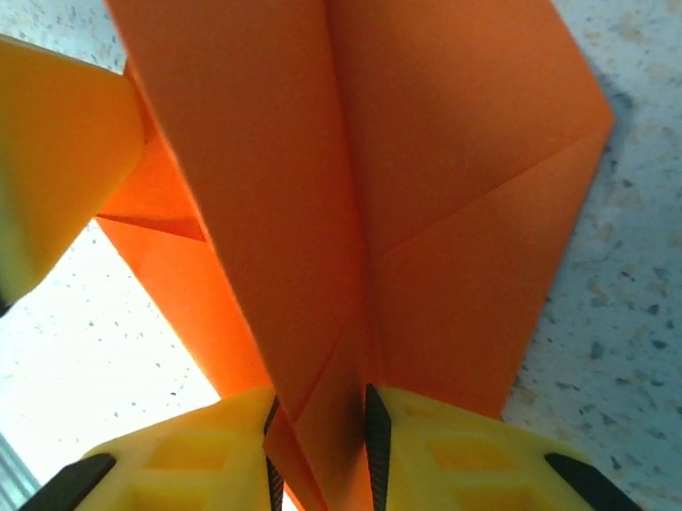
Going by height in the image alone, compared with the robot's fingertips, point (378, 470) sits lower.
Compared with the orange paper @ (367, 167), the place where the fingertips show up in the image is lower.
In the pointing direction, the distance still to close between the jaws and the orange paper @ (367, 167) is 1.9 centimeters.
